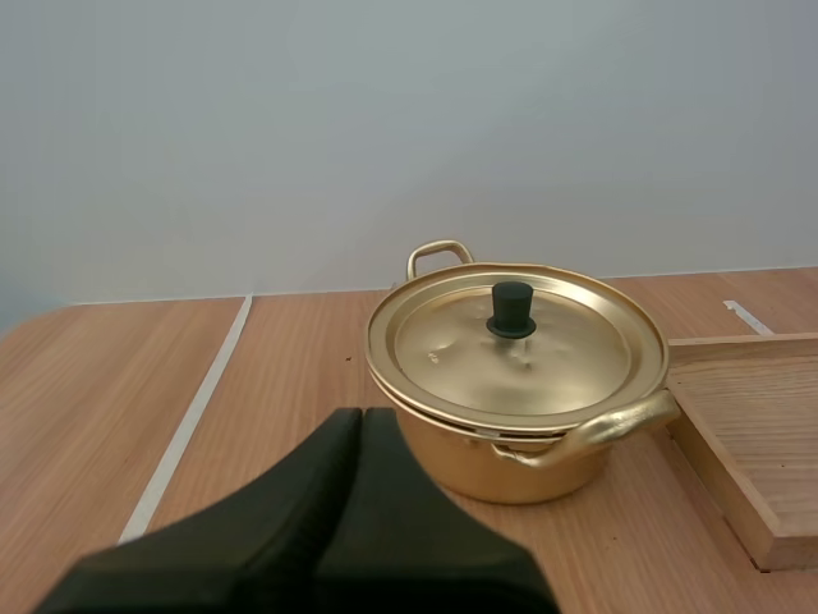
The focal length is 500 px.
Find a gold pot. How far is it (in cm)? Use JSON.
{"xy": [515, 370], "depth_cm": 25.5}
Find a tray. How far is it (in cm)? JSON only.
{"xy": [745, 390], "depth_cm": 32.9}
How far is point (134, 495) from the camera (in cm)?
28.5
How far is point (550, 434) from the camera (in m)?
0.216
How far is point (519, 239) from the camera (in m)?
0.477
